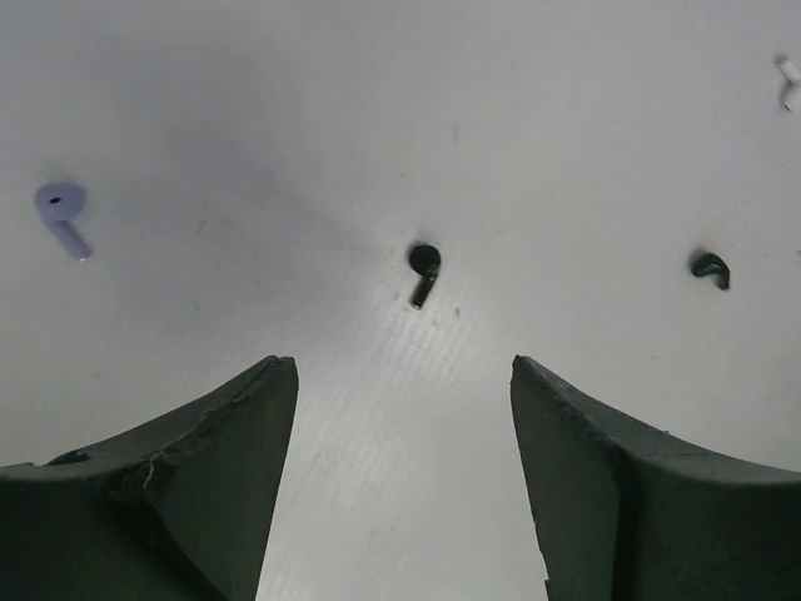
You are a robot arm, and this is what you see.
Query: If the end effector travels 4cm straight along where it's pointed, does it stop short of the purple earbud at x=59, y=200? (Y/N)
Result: Y
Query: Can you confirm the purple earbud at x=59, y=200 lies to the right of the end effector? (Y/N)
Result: N
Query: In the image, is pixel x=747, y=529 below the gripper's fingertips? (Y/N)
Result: Y
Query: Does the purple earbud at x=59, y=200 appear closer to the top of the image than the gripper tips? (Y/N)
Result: Y
